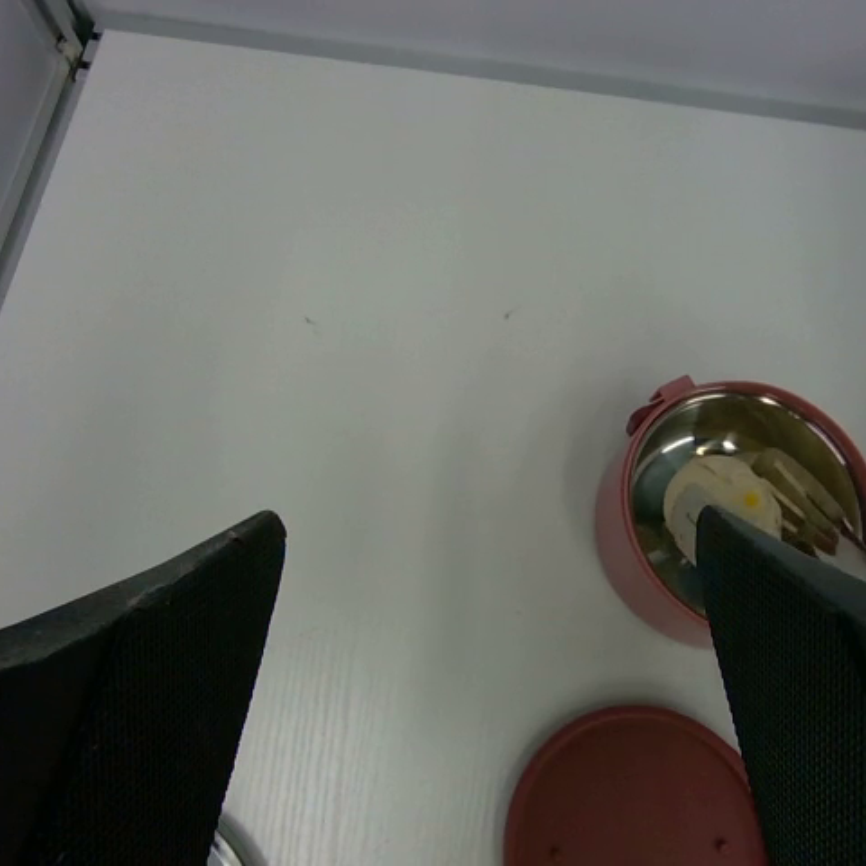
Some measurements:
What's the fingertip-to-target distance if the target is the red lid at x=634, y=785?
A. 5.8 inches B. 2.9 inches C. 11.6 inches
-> C
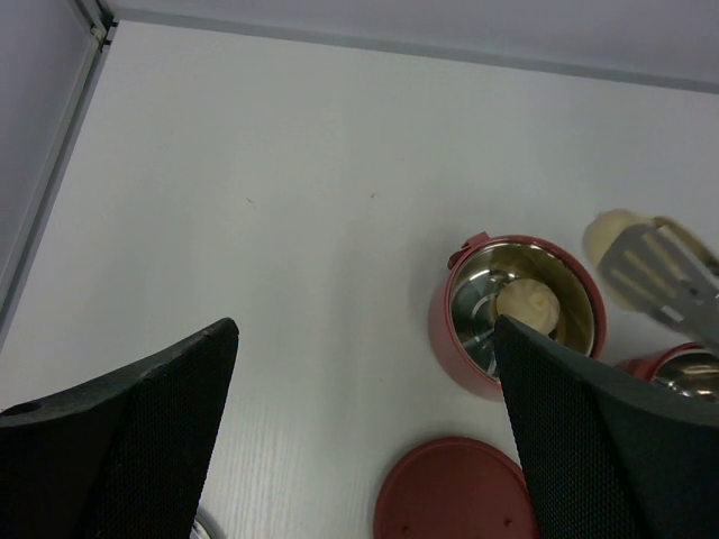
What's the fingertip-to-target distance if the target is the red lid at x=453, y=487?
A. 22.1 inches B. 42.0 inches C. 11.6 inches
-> C
